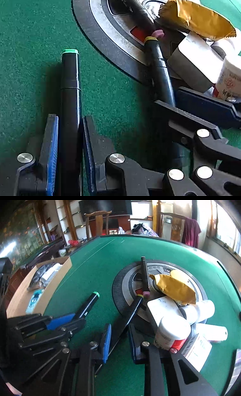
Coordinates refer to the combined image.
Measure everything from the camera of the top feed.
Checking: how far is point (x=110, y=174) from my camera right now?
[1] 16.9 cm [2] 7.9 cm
2
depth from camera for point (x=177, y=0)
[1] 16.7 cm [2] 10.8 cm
1
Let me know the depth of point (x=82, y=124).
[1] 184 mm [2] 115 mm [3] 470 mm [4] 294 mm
2
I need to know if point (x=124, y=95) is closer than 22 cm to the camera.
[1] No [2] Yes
2
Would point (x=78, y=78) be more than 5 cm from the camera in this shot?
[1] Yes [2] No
1
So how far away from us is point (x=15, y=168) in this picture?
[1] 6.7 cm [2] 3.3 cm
1
